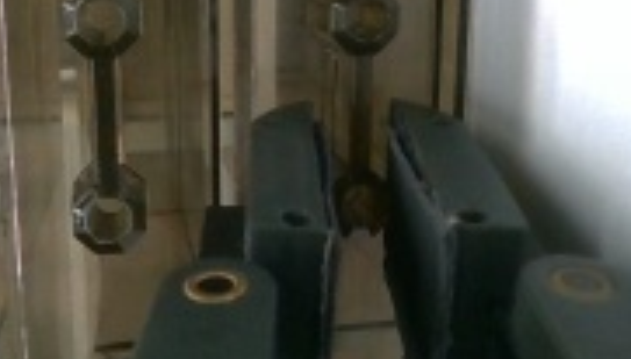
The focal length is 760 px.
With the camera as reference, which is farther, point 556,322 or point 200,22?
point 200,22

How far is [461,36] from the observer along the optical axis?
0.096 m

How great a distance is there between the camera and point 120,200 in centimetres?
8.5

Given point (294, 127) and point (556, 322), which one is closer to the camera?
point (556, 322)

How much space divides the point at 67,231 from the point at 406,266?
0.040 m

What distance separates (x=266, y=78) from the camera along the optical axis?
3.61 inches

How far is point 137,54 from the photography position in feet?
0.281

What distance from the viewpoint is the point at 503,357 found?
0.243 ft

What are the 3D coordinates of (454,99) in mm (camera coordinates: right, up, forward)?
(18, 10, 99)

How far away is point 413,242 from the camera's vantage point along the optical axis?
0.083 metres

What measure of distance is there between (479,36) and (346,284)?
0.036 m

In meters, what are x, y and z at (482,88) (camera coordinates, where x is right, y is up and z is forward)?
(0.021, 0.011, 0.096)

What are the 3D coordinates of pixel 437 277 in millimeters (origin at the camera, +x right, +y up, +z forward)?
(11, -9, 73)

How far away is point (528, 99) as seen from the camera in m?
0.098

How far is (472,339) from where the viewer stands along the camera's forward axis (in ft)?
0.241

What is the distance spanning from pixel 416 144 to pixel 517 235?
0.060ft

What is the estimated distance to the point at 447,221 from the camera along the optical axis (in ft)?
0.233

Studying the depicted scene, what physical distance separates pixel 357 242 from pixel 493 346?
0.029 m

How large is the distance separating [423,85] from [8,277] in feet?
0.185

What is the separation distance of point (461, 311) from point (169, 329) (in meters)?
0.028

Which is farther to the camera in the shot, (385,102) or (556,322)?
(385,102)
